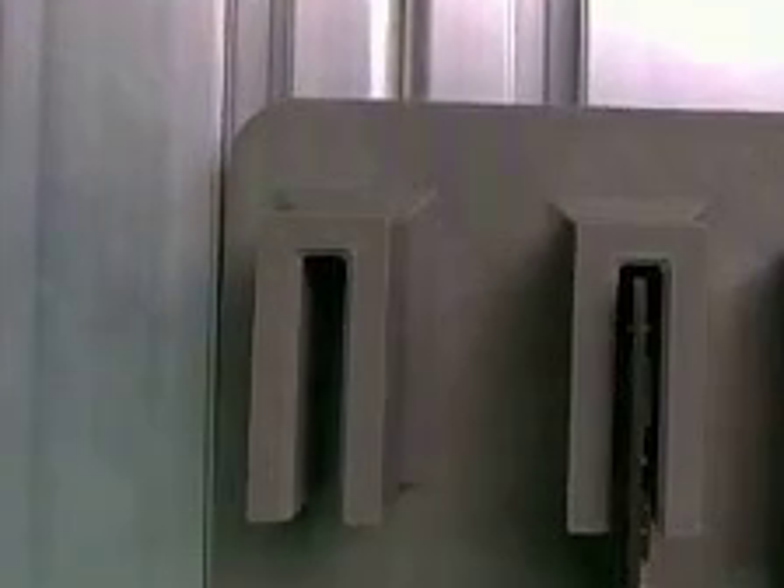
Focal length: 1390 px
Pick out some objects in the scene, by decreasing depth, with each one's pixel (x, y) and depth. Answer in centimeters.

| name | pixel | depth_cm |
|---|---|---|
| dark gray block | [610, 236] | 16.6 |
| dark gray block | [330, 306] | 16.5 |

